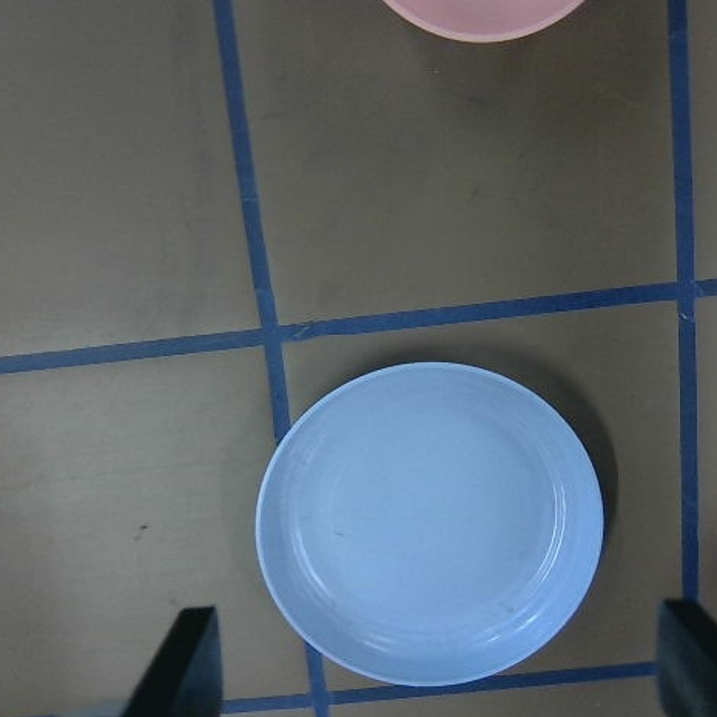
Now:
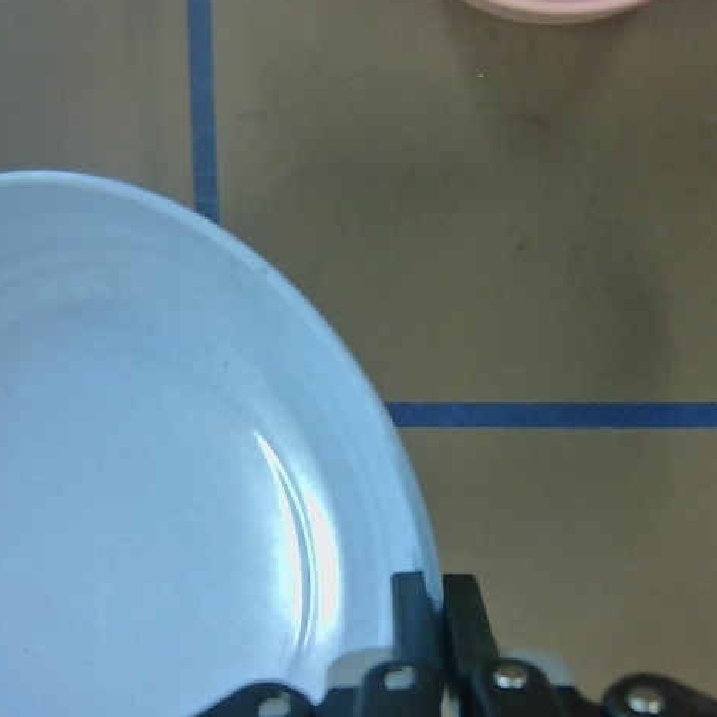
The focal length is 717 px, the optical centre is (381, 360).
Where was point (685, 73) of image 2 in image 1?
[579, 58]
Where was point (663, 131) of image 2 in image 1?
[567, 102]
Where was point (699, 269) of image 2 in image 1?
[598, 197]
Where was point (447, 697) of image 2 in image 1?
on the gripper
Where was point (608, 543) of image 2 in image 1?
[550, 391]
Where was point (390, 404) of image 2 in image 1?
[393, 314]
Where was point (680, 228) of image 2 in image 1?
[583, 170]
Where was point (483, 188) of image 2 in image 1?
[445, 154]
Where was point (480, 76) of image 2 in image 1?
[435, 72]
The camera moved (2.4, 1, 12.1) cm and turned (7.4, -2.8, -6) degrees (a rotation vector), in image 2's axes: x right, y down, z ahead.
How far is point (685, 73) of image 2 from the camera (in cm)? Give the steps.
Same point in image 1: (579, 58)
Lens distortion: small
Without the rotation = (579, 58) rotated by (-7.4, 2.8, 6) degrees = (633, 181)
Disparity in y = 181 - 73 = 108 px
Pixels from centre = 181 - 360 = -179 px
Depth = (focal length * move down - pixels from centre * move ahead) / disparity = (717 * 1 - (-179) * 12.1) / 108 = (717 - (-2165.9)) / 108 = 2882.9 / 108 = 26.7 cm
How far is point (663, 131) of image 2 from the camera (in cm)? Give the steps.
Same point in image 1: (567, 102)
Lens distortion: small
Without the rotation = (567, 102) rotated by (-7.4, 2.8, 6) degrees = (618, 221)
Disparity in y = 221 - 131 = 90 px
Pixels from centre = 221 - 360 = -139 px
Depth = (focal length * move down - pixels from centre * move ahead) / disparity = (717 * 1 - (-139) * 12.1) / 90 = (717 - (-1681.9)) / 90 = 2398.9 / 90 = 26.7 cm
